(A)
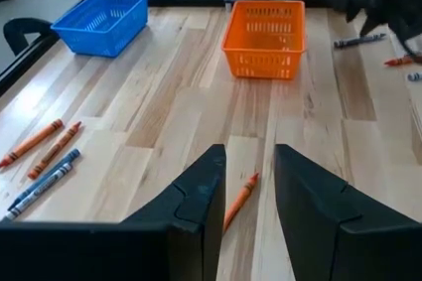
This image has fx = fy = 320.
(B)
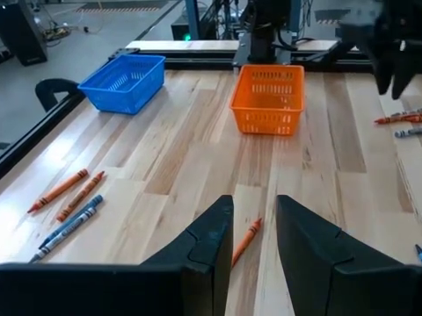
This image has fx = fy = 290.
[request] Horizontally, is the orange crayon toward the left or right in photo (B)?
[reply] left
